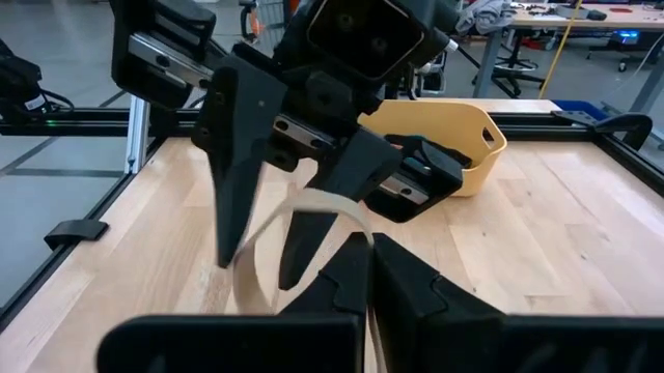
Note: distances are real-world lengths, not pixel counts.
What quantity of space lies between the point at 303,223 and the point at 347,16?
91 millimetres

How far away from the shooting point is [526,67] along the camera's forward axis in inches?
119.85

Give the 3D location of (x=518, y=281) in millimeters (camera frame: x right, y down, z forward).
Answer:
(183, 92, 332)

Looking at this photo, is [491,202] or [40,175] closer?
[491,202]

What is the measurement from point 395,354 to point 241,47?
13.9 centimetres

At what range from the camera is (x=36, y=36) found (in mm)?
3428

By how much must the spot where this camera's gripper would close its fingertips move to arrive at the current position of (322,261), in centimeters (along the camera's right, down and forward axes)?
(-2.2, 5.8, 24.1)

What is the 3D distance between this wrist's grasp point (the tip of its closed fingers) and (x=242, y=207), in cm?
4.9

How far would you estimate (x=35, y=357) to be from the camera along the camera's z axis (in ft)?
0.874

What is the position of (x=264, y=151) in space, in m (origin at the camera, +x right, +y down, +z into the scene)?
(-0.028, -0.015, 0.139)

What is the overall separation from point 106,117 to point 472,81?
9.615 feet

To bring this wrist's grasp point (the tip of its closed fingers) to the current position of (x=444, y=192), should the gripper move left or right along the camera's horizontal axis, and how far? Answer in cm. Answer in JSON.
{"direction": "right", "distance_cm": 5.2}

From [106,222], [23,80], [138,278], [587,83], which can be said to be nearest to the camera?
[138,278]

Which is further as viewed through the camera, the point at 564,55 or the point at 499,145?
the point at 564,55

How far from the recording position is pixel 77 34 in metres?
3.540

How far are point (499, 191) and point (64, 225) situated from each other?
0.531 metres

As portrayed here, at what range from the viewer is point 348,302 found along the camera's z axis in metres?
0.063

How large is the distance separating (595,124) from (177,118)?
27.16 inches

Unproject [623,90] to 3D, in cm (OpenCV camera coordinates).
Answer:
(240.9, -81.4, 277.9)

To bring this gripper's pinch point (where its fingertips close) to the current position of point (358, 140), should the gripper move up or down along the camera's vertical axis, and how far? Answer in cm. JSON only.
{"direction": "up", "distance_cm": 4.1}

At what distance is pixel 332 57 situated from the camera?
159 millimetres

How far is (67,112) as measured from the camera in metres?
0.576

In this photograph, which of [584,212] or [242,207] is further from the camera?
[584,212]

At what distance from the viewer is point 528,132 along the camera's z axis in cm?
55.5

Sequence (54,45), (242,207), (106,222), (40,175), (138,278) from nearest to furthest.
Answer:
(242,207) < (138,278) < (106,222) < (40,175) < (54,45)

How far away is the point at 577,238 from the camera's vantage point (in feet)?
1.244

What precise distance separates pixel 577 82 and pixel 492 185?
10.701 feet
